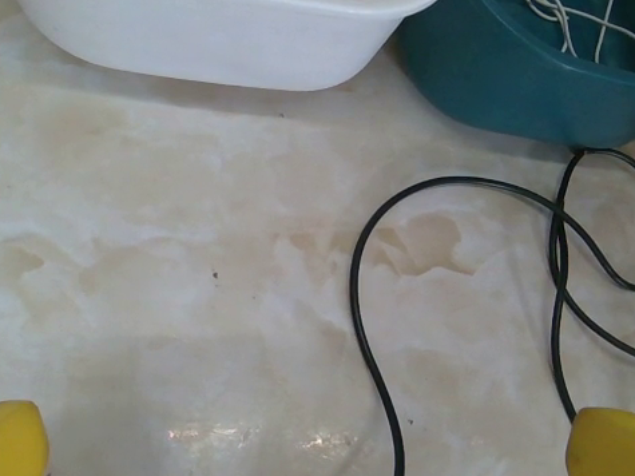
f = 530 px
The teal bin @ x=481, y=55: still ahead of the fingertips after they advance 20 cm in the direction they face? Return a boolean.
false
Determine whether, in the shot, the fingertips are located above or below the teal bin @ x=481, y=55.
below
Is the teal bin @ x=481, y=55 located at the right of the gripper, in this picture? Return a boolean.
true
